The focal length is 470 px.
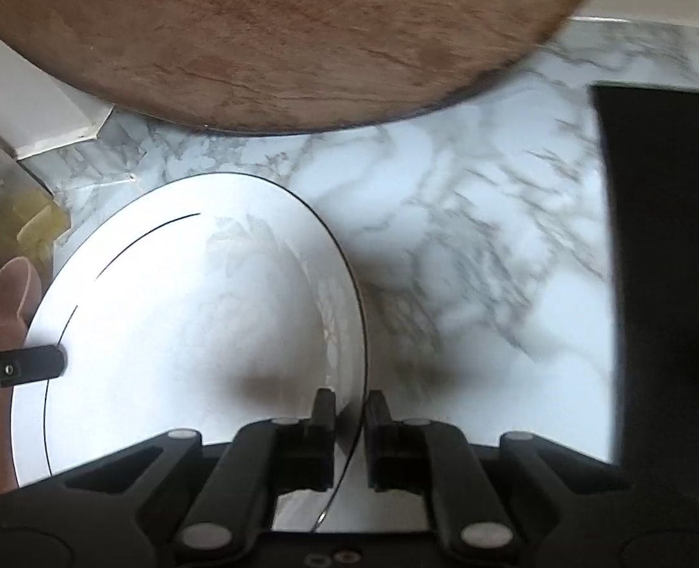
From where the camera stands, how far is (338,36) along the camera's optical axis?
235 mm

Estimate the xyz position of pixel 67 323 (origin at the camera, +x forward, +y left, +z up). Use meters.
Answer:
(0.208, 0.141, -0.019)

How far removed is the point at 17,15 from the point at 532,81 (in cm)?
33.8

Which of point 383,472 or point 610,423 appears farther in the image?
point 610,423

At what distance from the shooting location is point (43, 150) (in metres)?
0.35

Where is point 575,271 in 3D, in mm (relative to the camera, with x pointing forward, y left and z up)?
(218, -112, 6)

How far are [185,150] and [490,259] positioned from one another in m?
0.25

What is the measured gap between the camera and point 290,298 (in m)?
0.18

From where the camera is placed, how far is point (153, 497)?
6.5cm

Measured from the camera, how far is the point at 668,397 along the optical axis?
6.77 inches

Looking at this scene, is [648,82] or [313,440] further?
[648,82]

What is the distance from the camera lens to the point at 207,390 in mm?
186

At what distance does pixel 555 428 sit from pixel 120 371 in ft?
0.65

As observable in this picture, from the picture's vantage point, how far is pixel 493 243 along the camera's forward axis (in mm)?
239

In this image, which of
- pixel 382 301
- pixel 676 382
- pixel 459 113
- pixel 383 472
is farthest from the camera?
pixel 459 113

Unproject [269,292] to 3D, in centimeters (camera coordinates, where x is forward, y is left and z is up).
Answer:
(18.3, 3.1, -0.3)

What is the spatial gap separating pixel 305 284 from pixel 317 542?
12.1cm

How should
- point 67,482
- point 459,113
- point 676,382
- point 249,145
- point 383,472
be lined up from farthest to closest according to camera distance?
1. point 249,145
2. point 459,113
3. point 676,382
4. point 383,472
5. point 67,482

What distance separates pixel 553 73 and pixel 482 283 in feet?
0.54

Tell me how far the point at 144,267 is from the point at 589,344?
0.21 m

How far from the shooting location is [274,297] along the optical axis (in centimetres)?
18.1

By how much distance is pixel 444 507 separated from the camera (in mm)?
65
